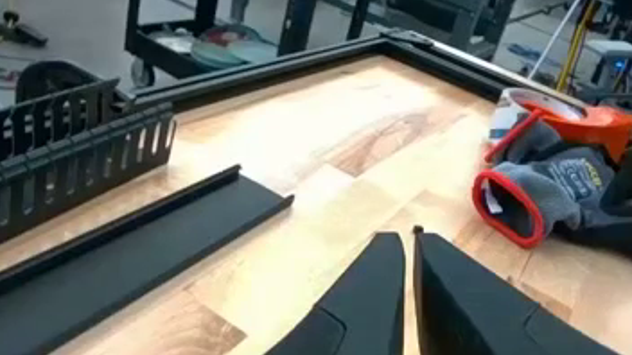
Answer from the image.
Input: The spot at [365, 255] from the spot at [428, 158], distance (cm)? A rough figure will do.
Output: 41 cm.
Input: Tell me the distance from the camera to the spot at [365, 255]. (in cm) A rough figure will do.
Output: 9 cm.
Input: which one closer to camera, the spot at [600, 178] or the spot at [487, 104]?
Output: The spot at [600, 178].
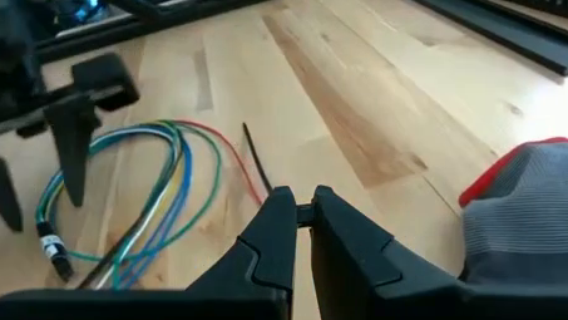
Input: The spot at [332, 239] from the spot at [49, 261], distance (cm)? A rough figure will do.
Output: 27 cm.
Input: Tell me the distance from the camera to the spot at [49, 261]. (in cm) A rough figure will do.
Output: 28 cm.
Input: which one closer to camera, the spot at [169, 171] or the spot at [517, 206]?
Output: The spot at [517, 206].
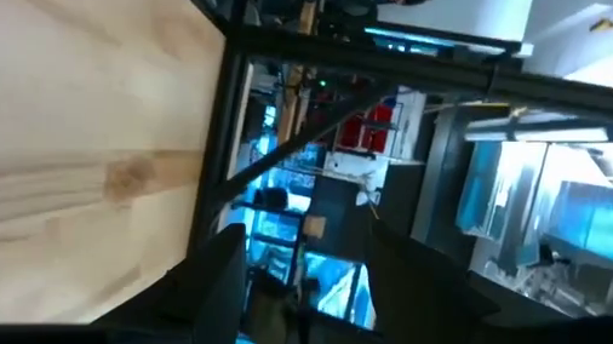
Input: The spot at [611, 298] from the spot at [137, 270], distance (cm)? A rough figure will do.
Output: 356 cm.
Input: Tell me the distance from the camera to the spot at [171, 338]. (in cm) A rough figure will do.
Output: 5 cm.
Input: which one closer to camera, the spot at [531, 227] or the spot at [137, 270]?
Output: The spot at [137, 270].
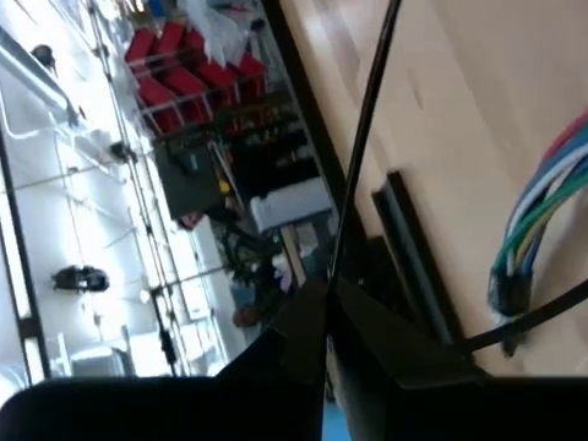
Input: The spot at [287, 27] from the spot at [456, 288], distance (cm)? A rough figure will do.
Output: 34 cm.
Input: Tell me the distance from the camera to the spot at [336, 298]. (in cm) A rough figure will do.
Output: 9 cm.
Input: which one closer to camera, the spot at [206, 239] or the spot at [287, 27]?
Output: The spot at [287, 27].
